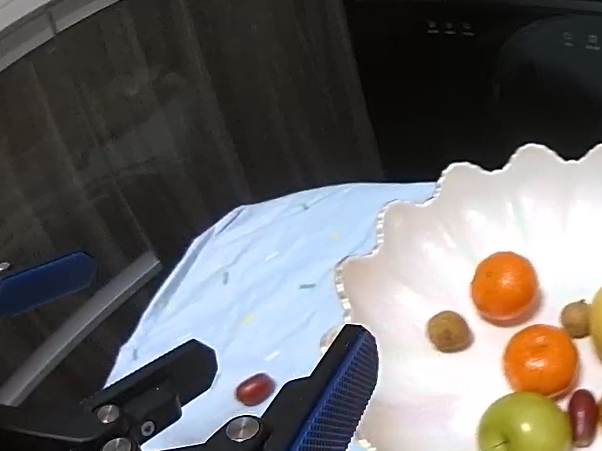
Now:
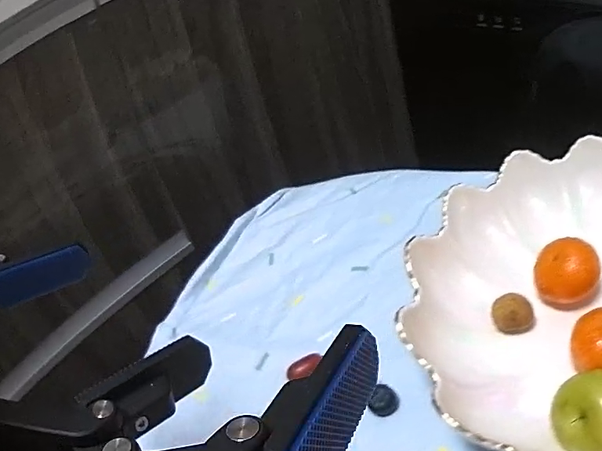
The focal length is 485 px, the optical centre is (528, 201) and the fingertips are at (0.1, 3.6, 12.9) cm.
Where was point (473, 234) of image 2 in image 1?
[408, 251]
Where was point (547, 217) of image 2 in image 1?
[487, 230]
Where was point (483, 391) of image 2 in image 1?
[415, 412]
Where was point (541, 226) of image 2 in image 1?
[481, 239]
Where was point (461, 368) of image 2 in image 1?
[394, 388]
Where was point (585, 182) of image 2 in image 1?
[527, 192]
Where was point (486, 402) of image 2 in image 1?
[417, 422]
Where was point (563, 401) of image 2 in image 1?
[487, 425]
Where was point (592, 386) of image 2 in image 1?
[515, 410]
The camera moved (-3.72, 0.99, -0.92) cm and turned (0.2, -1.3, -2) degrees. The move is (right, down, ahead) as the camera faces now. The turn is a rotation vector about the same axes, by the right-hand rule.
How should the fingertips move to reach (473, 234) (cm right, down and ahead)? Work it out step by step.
In image 1: (408, 251)
Lens distortion: small
Corrected for the turn = (408, 251) rotated by (-0.2, 1.3, 2) degrees = (418, 248)
Shift in x = 418 - 473 = -55 px
Pixels from centre = 418 - 528 = -110 px
Depth = (focal length × move right - pixels from centre × move ahead) / shift = (485 × (-3.72) - (-110) × (-0.92)) / (-55) = (-1804.2 - 101.2) / (-55) = -1905.4 / (-55) = 34.6 cm
Right of the camera = (x - centre x) × depth / focal length = (473 - 528) × 34.6 / 485 = -3.9 cm
Down from the camera = (y - centre y) × depth / focal length = (234 - 201) × 34.6 / 485 = 2.4 cm
From the fingertips = (right, down, depth) - fingertips = (-3.9, 2.4, 34.6) - (0.1, 3.6, 12.9) = (-4.0, -1.2, 21.7) cm
Between the fingers? no
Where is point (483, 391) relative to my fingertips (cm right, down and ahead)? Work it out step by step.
In image 1: (415, 412)
Lens distortion: too large to triangulate
Depth ≈ 26.4 cm
Right of the camera ≈ -2.6 cm
Down from the camera ≈ 11.0 cm
From the fingertips = (right, down, depth) - fingertips = (-2.6, 11.0, 26.4) - (0.1, 3.6, 12.9) = (-2.7, 7.4, 13.5) cm
Between the fingers? no
